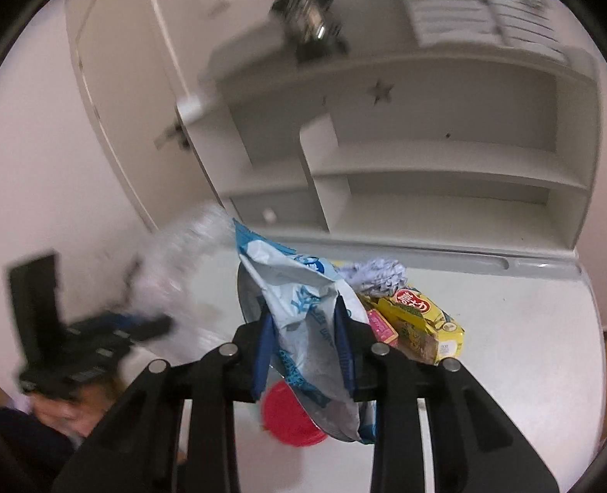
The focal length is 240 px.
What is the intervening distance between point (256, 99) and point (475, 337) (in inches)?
24.02

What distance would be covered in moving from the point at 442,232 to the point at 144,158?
1.40 meters

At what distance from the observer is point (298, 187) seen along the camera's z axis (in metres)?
0.43

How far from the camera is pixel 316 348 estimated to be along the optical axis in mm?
111

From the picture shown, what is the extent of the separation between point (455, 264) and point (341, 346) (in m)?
0.29

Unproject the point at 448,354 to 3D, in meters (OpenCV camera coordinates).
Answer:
(0.154, 0.115, 0.200)

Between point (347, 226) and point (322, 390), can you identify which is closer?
point (322, 390)

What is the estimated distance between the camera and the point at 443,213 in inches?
15.37

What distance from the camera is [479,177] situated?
0.25 m

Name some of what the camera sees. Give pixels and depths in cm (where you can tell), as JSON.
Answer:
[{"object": "yellow snack packet", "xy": [423, 323], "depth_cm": 18.7}, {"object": "red round lid", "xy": [288, 416], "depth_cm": 19.9}, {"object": "crumpled pale paper", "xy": [375, 275], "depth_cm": 22.3}, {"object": "blurred bag", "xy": [180, 250]}, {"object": "pink wrapper", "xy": [382, 327], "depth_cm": 21.7}]

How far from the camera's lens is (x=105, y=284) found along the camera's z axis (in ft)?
3.56

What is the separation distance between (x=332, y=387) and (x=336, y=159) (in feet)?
1.24

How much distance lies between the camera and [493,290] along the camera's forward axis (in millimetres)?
241

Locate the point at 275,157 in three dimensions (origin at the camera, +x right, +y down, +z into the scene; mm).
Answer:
(-72, -224, 570)

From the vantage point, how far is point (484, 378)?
16.9 centimetres

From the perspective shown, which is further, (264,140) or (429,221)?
(264,140)

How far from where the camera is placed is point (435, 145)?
1.137 ft

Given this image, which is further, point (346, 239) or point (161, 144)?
point (161, 144)
